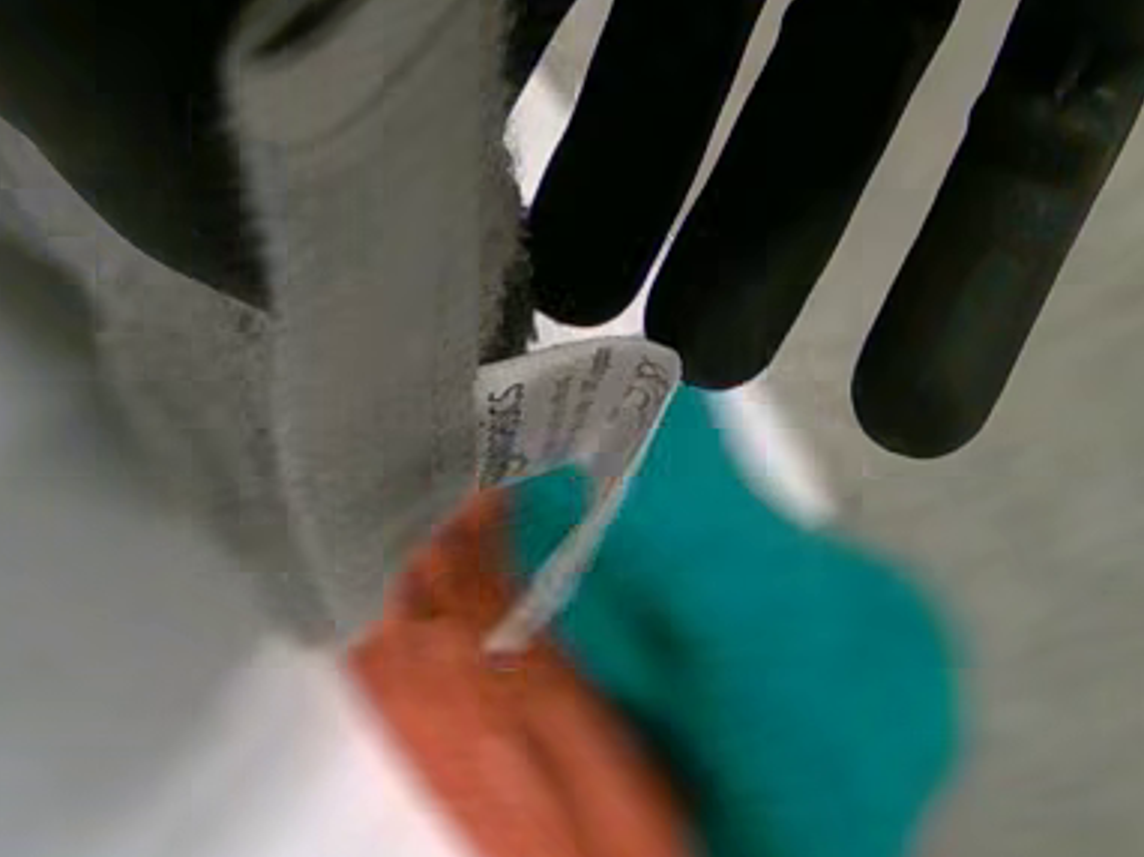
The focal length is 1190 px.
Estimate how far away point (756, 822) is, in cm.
32.7
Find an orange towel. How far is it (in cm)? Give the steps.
Position in the image: (564, 810)
Edges: (467, 839), (635, 740)
Apparent span = sqrt((635 - 467)^2 + (839 - 740)^2) = 195 px
Real span ≈ 5.8 cm
Distance from the camera = focal length * real span / apparent span = 1190 * 5.8 / 195 = 35.4 cm
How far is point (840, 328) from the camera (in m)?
0.714
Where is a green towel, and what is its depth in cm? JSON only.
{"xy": [744, 675], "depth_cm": 31.9}
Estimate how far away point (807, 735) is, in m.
0.324
